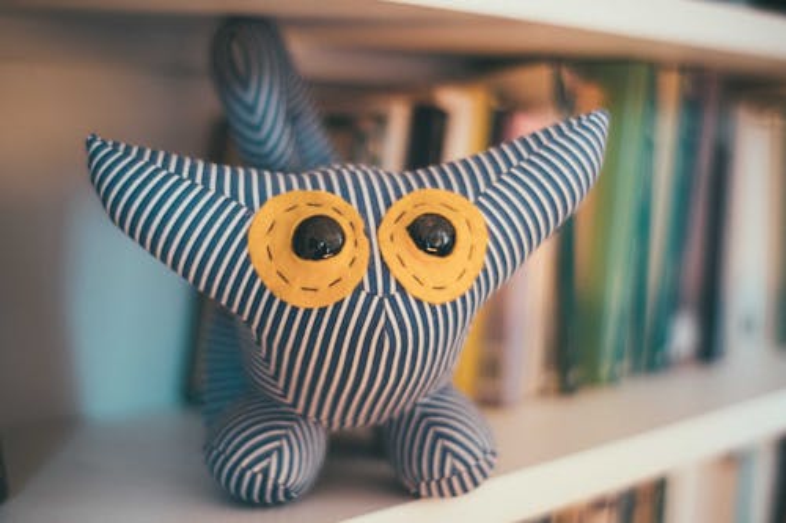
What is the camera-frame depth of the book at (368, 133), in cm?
64.7
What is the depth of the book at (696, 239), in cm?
74.0
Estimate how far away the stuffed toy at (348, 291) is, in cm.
41.0
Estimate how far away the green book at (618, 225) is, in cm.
65.8
